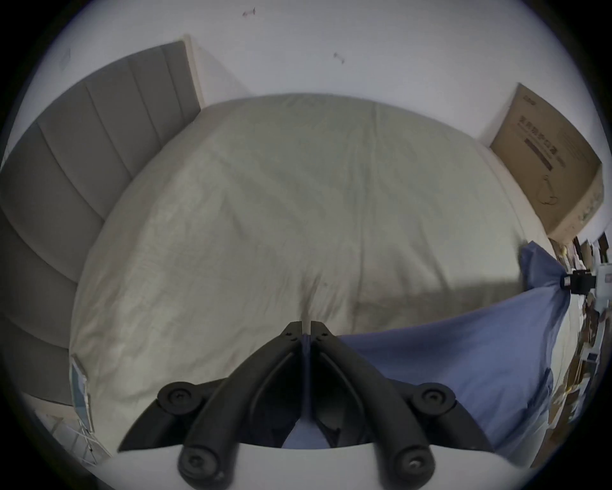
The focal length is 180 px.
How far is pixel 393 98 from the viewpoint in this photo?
53.0 cm

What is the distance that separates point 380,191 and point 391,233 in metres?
0.08

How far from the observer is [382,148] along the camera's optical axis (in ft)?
1.09

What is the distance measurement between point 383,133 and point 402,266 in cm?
36.0

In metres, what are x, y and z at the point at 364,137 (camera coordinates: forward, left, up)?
(0.354, -0.132, 0.249)

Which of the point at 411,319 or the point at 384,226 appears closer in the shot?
the point at 411,319

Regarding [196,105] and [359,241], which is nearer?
[359,241]

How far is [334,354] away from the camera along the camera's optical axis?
71 millimetres

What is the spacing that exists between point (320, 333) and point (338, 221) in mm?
165

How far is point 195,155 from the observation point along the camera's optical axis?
324mm

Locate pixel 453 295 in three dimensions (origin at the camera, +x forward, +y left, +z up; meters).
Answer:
(0.181, -0.193, -0.065)

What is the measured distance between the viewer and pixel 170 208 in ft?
0.81

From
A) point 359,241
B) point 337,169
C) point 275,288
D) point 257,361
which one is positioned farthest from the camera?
point 337,169

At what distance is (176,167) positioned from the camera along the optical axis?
1.010 feet

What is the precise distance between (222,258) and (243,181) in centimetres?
13.6

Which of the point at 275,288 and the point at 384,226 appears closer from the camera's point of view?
the point at 275,288

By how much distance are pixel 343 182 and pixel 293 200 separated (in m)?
0.09

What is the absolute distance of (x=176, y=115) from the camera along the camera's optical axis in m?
0.42

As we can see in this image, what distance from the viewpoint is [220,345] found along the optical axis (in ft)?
0.51

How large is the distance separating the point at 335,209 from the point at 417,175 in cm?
20.3

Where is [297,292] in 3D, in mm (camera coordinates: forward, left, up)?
(186, 9, -49)

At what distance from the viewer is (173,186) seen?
0.900ft

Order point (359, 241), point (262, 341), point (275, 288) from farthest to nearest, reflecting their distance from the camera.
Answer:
point (359, 241) > point (275, 288) > point (262, 341)
